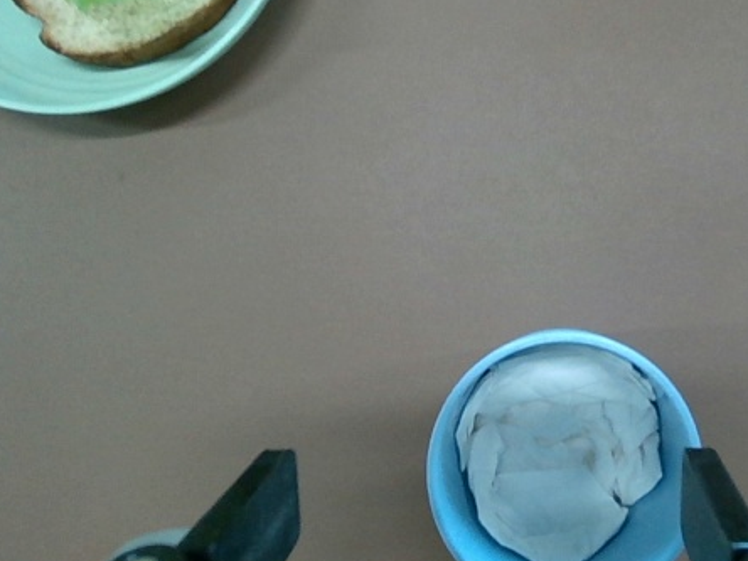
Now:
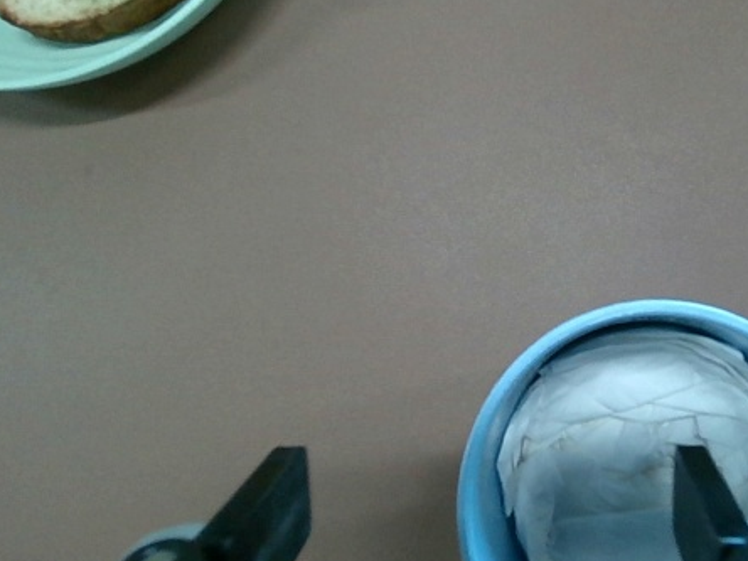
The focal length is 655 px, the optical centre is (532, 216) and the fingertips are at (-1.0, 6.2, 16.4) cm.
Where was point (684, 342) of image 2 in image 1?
[596, 352]
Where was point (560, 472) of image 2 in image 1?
[502, 439]
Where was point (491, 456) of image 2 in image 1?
[452, 429]
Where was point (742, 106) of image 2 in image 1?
[666, 150]
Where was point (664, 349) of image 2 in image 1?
[582, 354]
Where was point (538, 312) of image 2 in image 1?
[493, 310]
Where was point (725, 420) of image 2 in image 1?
[623, 406]
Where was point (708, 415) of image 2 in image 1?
[612, 402]
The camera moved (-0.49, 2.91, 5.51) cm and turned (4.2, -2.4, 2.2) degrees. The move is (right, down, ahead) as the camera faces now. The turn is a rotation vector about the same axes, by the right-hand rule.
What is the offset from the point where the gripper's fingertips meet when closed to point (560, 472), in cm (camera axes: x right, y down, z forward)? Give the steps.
Same point in image 1: (502, 439)
Lens distortion: small, but the parallax is too slight for a reliable depth
Depth ≈ 16.0 cm
Right of the camera = (x - centre x) × depth / focal length = (560 - 532) × 16.0 / 655 = 0.7 cm
Down from the camera = (y - centre y) × depth / focal length = (472 - 216) × 16.0 / 655 = 6.3 cm
From the fingertips = (right, down, depth) - fingertips = (0.7, 6.3, 16.0) - (-1.0, 6.2, 16.4) = (1.7, 0.1, -0.4) cm
Between the fingers? yes
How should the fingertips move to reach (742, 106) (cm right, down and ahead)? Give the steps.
Same point in image 1: (666, 150)
Lens distortion: small
Corrected for the turn = (666, 150) rotated by (-4.2, 2.4, -2.2) degrees = (692, 192)
Disparity in y = 192 - 106 = 86 px
Pixels from centre = 192 - 216 = -24 px
Depth = (focal length × move down - pixels from centre × move ahead) / disparity = (655 × 2.91 - (-24) × 5.51) / 86 = (1906.05 - (-132.24)) / 86 = 2038.29 / 86 = 23.7 cm
Right of the camera = (x - centre x) × depth / focal length = (742 - 532) × 23.7 / 655 = 7.6 cm
Down from the camera = (y - centre y) × depth / focal length = (106 - 216) × 23.7 / 655 = -4.0 cm
From the fingertips = (right, down, depth) - fingertips = (7.6, -4.0, 23.7) - (-1.0, 6.2, 16.4) = (8.6, -10.2, 7.3) cm
Between the fingers? no
